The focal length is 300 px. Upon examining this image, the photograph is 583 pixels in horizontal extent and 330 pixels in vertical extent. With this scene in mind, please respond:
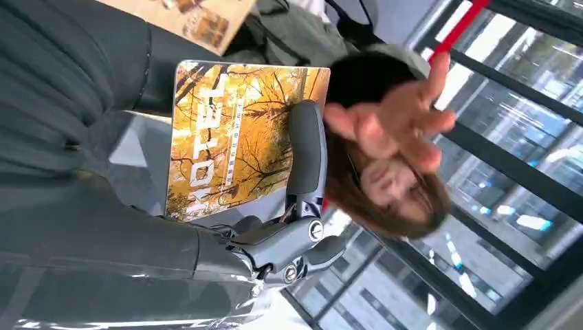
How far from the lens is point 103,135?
1323 millimetres

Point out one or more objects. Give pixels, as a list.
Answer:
- card (234, 131)

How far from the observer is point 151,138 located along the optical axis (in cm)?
140.6

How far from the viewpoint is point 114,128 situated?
1335 millimetres

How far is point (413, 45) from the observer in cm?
311.2

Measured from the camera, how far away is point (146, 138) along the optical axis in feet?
4.64

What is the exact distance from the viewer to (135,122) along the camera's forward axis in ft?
4.49
